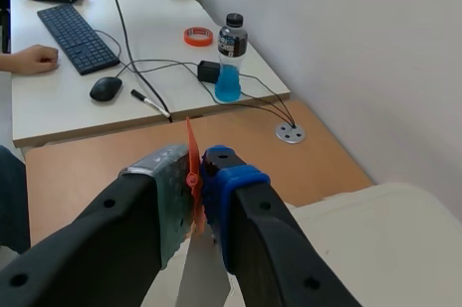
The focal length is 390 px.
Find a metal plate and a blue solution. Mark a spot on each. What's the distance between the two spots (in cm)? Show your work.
Metal plate: at (287, 133), depth ~ 95.4 cm
Blue solution: at (227, 85), depth ~ 99.8 cm
Gap across the image ~ 19.2 cm
Depth gap = 99.8 - 95.4 = 4.4 cm
Straight-line distance = sqrt(gap across the image**2 + depth gap**2) = sqrt(19.2**2 + 4.4**2) = 19.7 cm
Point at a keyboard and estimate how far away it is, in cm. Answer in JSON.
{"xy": [82, 44], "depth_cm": 111.4}
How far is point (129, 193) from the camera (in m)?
0.094
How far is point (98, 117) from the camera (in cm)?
91.6
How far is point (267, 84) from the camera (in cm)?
107.9
